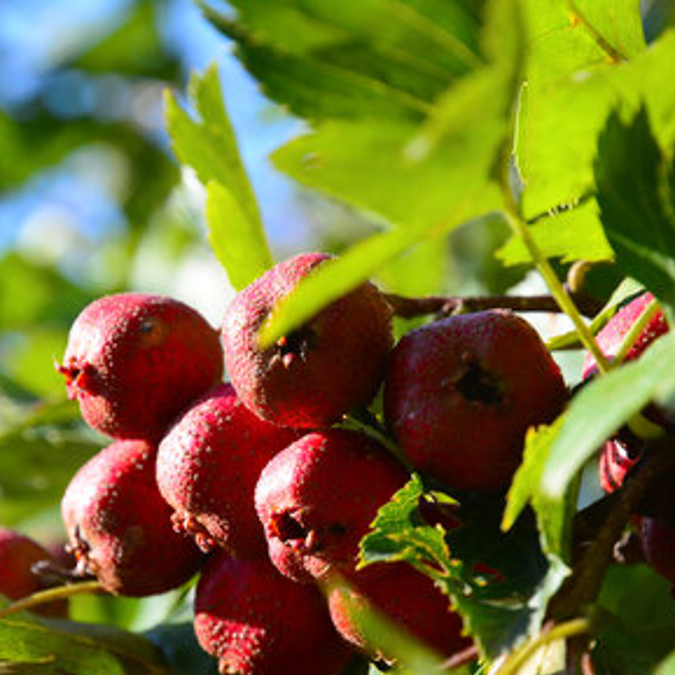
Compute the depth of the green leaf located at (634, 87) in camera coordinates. 22.8 centimetres
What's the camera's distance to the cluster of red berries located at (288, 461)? 25.9 centimetres
